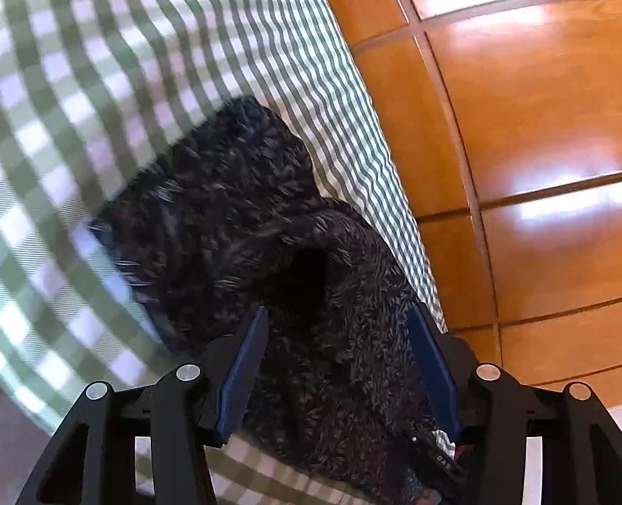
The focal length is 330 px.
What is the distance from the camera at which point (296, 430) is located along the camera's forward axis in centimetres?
20.4

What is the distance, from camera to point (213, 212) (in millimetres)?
188

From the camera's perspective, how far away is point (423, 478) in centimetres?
37.3

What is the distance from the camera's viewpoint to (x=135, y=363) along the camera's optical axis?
13.6 cm

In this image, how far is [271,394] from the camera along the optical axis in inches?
7.72

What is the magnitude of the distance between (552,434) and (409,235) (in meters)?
0.54

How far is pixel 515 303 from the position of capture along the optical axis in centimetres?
72.6

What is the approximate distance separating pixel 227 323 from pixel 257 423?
6.6 cm

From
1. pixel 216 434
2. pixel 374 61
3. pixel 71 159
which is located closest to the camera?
pixel 216 434

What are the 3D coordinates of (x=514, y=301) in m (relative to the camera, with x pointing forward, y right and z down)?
(0.722, 0.521, 0.134)

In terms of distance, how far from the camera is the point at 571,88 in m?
0.40

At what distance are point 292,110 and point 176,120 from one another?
15.5 centimetres

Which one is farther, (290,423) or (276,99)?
(276,99)

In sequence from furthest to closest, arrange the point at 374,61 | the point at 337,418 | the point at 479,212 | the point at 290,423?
the point at 479,212
the point at 374,61
the point at 337,418
the point at 290,423

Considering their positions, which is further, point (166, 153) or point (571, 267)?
point (571, 267)

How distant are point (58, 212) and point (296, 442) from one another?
0.656ft

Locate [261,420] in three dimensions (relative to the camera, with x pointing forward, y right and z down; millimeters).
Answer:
(185, -33, 105)

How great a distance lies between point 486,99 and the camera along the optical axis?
1.600 ft

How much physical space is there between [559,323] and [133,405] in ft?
3.24

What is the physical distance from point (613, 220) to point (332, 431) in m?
0.74

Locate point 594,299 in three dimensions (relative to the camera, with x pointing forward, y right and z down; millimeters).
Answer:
(622, 745, 140)

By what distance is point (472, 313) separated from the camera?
2.597 feet
